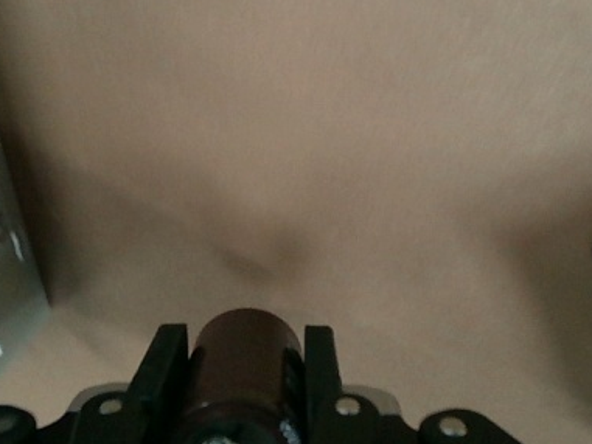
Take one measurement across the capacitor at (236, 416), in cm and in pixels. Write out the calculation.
Real span ~ 2.4 cm
Endpoints: (184, 403), (301, 433)
Span in the image = sqrt((301 - 184)**2 + (433 - 403)**2) = 121 px
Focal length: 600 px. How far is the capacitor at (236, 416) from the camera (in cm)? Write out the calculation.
Depth = focal length * real span / span in the image = 600 * 2.4 / 121 = 11.9 cm
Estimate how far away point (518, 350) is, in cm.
17.7
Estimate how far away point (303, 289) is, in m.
0.173
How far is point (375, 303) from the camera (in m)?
0.174
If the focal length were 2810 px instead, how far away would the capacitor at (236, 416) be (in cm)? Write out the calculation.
Depth = focal length * real span / span in the image = 2810 * 2.4 / 121 = 55.7 cm
